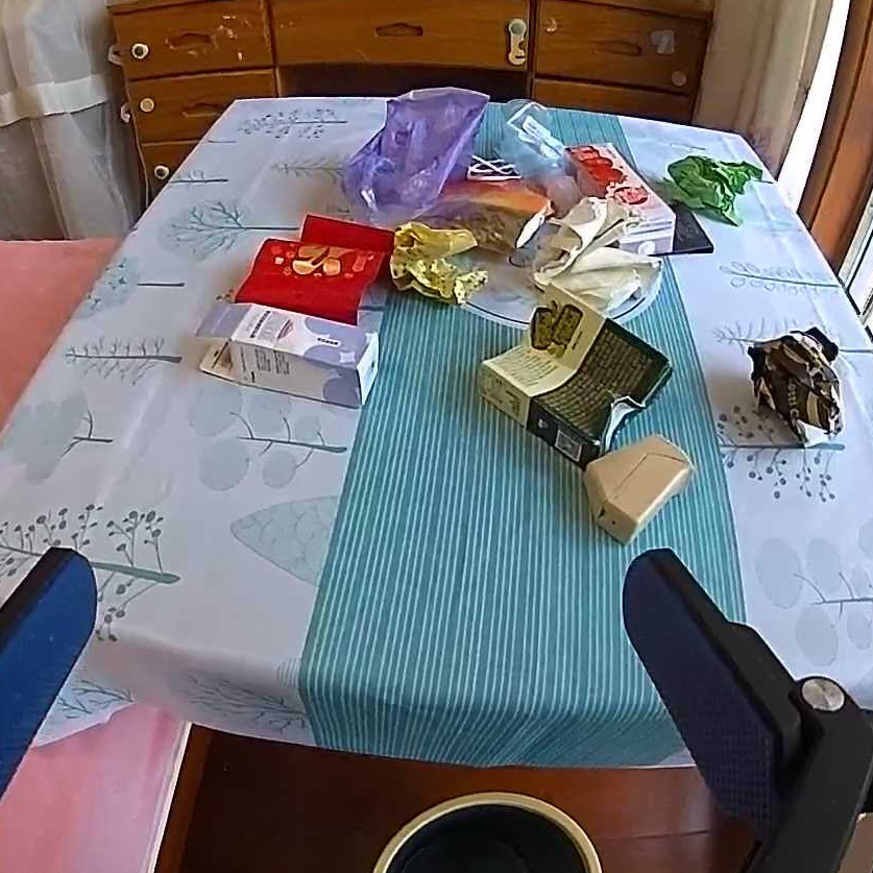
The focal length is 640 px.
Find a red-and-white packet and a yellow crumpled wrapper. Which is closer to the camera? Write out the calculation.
Red-and-white packet: at (611, 176), depth ≈ 50.7 cm
Yellow crumpled wrapper: at (433, 258), depth ≈ 44.8 cm
Comparison: 44.8 < 50.7
Answer: yellow crumpled wrapper
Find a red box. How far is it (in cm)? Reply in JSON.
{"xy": [317, 269], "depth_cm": 45.2}
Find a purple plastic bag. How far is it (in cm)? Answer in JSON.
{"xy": [413, 145], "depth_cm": 52.2}
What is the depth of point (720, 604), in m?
0.287
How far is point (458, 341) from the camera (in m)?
0.436
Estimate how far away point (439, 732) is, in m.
0.294
